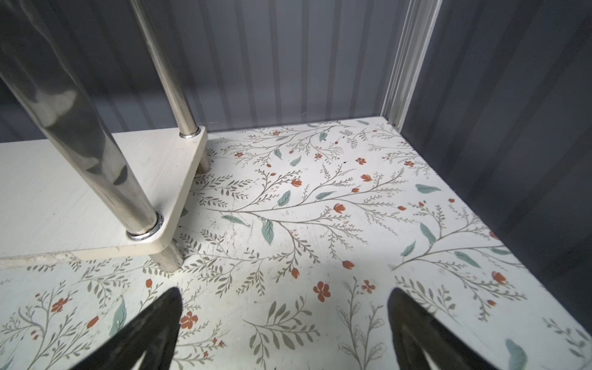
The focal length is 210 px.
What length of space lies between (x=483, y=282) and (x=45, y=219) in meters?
0.431

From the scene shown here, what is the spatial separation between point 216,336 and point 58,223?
7.07 inches

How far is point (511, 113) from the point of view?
0.822 feet

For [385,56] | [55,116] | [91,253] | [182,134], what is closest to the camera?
[55,116]

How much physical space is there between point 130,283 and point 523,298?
1.256 feet

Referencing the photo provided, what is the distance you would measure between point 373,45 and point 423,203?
29.9cm

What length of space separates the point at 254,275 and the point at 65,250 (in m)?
0.165

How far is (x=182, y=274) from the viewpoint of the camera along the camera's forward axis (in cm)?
22.4

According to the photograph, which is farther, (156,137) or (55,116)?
(156,137)

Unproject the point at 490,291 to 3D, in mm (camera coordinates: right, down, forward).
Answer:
(194, 99, 196)

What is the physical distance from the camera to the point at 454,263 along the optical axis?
217 millimetres

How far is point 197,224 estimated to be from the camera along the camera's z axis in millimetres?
269

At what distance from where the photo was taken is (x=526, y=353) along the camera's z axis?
164 millimetres

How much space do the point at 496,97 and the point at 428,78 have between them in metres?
0.136

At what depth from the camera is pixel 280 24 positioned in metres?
0.364

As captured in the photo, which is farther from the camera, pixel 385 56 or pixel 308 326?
pixel 385 56

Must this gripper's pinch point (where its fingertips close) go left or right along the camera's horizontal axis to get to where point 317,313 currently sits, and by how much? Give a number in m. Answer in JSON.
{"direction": "right", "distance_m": 0.031}

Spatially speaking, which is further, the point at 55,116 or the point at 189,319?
the point at 189,319

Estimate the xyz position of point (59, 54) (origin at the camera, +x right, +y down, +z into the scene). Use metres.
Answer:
(-0.122, -0.064, 0.112)

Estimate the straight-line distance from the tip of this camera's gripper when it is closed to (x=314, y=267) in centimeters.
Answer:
13.7

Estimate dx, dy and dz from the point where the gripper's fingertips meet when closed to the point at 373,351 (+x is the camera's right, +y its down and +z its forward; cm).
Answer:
(7.3, 8.1, 7.5)

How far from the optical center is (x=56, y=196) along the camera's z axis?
0.224m

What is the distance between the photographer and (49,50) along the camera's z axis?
10.6 centimetres

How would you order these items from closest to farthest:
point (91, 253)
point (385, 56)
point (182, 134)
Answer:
point (91, 253), point (182, 134), point (385, 56)

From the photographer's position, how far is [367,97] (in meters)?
0.462

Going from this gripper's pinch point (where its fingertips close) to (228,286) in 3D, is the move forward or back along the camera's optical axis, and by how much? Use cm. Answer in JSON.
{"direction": "forward", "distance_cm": 11.8}

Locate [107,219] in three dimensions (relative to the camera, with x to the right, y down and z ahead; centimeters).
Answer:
(-17.0, 3.5, 19.8)
